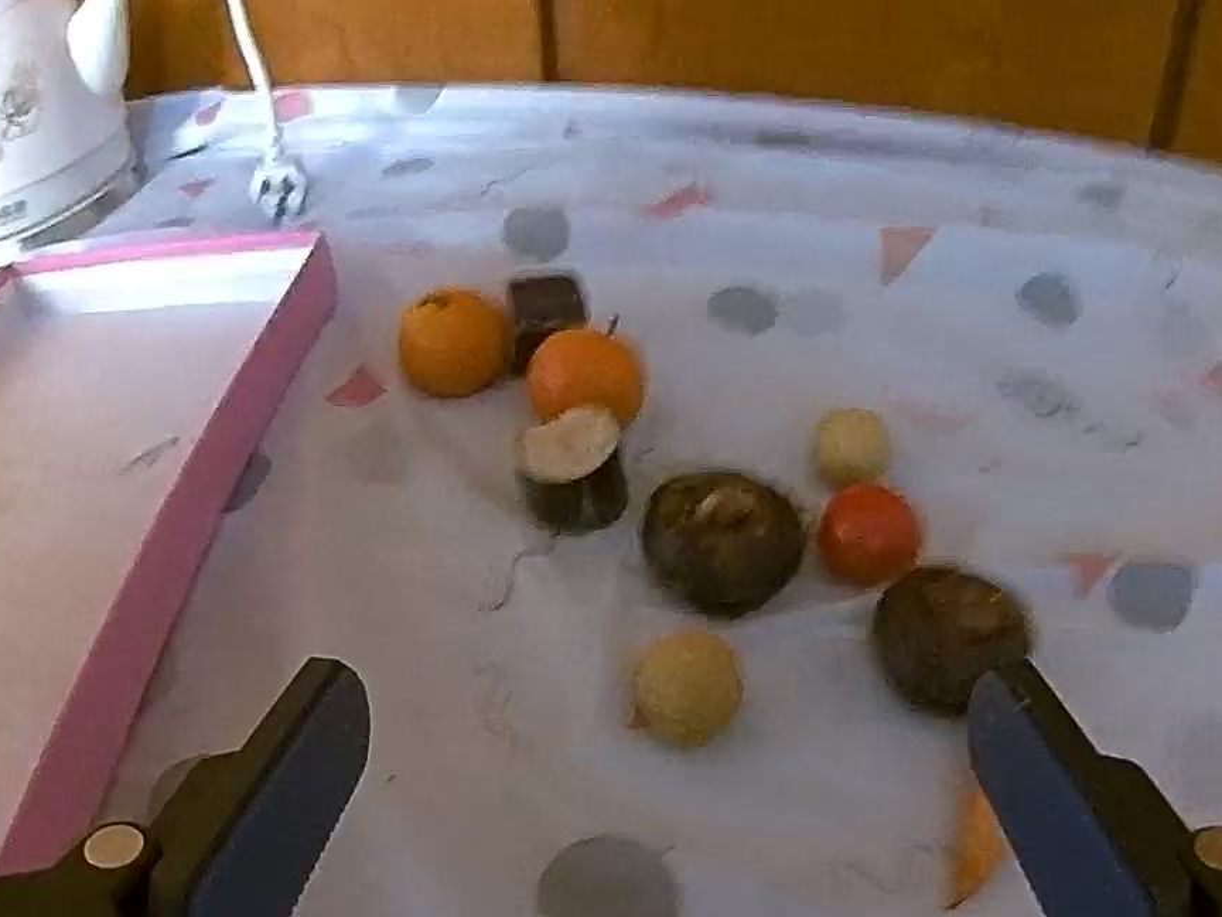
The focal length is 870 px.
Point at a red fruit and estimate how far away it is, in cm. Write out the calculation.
Pixel: (869, 529)
Edges: (818, 534), (920, 534)
Apparent size = 920 - 818 = 102 px
Real size ~ 3.0 cm
Depth = focal length * real size / apparent size = 870 * 3.0 / 102 = 25.6 cm
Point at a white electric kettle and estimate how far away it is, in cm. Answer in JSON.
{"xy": [20, 139], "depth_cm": 38.1}
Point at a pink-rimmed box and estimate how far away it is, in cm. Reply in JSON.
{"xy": [44, 471], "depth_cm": 26.4}
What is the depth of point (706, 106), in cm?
48.8
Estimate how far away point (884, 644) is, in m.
0.216
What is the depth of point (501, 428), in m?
0.296
